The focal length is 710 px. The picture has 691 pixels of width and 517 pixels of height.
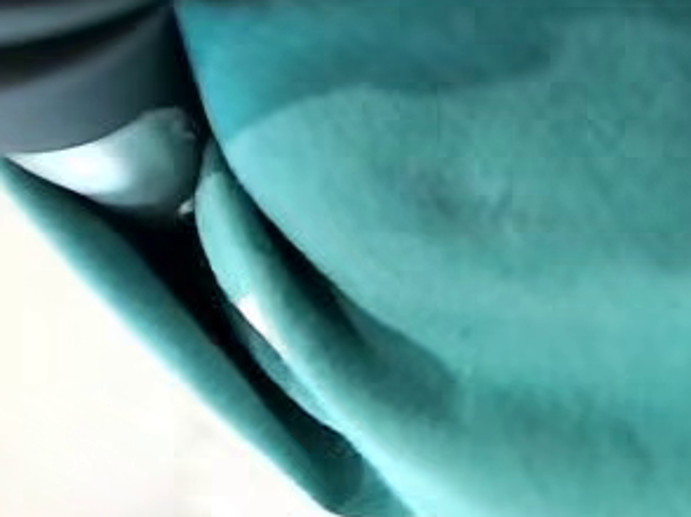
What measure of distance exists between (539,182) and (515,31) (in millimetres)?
13

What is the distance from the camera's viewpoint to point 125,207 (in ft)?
0.270

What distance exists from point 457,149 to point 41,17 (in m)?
0.033

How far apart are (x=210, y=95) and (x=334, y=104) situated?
0.043ft

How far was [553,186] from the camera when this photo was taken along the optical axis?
0.181 feet

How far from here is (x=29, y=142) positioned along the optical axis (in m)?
0.073

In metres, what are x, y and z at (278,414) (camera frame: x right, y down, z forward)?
(-0.008, 0.020, 0.094)

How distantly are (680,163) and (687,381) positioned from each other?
0.018 m

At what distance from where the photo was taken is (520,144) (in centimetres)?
5.6

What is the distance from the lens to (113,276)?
0.087m

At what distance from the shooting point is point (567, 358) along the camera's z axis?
6.0cm

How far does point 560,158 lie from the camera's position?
0.180ft

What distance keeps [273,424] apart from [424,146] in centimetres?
4.9

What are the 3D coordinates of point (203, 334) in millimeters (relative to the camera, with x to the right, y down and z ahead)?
(-17, 9, 90)

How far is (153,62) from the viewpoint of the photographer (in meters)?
0.068

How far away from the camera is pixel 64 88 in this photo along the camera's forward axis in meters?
0.067

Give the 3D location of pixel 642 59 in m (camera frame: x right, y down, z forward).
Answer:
(0.024, -0.016, 0.054)
